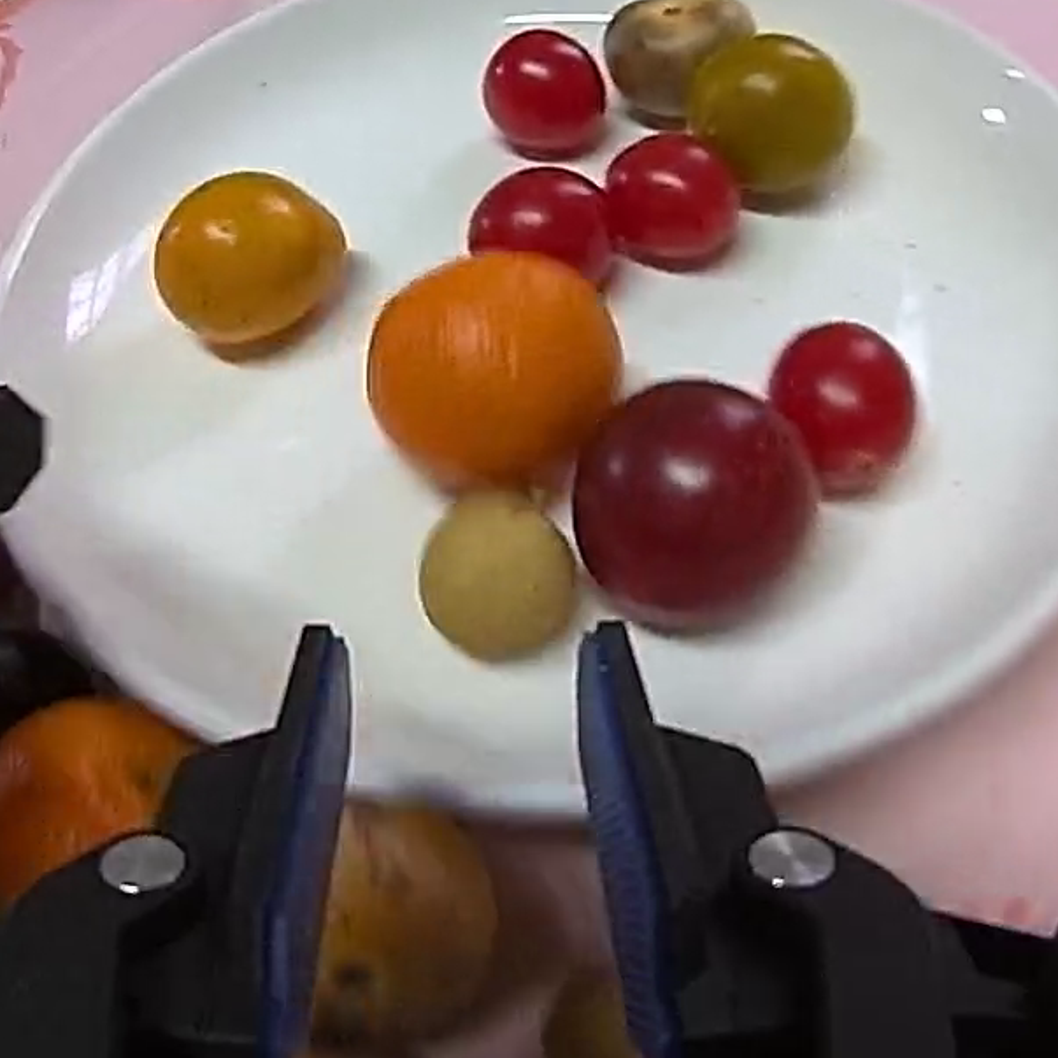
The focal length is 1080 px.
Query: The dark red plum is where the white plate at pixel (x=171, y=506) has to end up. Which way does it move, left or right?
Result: right
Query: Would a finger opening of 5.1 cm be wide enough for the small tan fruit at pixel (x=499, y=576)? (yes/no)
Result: yes
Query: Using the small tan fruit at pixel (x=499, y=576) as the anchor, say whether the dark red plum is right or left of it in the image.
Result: right
